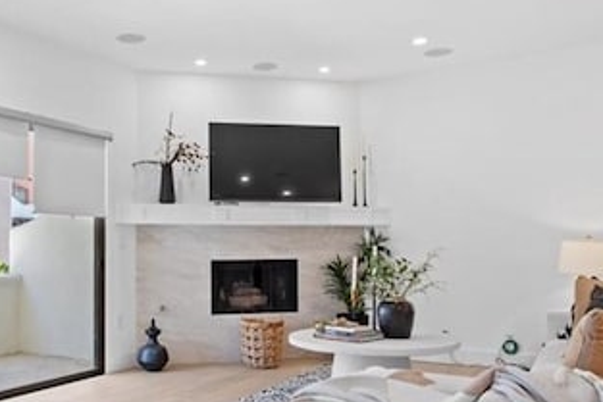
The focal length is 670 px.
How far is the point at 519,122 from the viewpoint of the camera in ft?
20.4

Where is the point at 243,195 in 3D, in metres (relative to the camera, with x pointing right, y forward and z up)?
(-0.55, 6.20, 0.06)

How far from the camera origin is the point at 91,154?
17.8 feet

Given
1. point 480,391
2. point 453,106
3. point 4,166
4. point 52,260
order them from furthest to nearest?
point 453,106 → point 52,260 → point 4,166 → point 480,391

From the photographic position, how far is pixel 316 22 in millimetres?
5026

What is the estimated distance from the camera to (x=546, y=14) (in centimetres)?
509

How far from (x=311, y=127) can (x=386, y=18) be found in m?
1.78

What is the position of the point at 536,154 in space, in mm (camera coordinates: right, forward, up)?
(2010, 6150, 404)

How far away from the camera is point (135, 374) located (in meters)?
5.41

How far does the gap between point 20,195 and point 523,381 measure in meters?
3.91

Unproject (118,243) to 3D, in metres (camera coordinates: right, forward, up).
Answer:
(-1.61, 5.68, -0.37)

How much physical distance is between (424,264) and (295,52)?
230cm

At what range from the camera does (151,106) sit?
19.9ft

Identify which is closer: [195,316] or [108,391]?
[108,391]

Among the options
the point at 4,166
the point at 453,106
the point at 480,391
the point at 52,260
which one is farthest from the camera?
the point at 453,106

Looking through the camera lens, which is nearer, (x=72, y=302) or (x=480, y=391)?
(x=480, y=391)

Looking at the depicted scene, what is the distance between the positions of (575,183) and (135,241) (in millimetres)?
3794

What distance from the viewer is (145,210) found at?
577 cm

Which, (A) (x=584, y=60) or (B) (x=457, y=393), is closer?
(B) (x=457, y=393)

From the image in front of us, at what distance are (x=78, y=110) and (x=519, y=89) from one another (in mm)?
3865

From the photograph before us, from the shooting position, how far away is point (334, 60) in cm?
610

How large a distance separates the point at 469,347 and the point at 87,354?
3.39 m

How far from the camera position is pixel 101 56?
18.2 ft
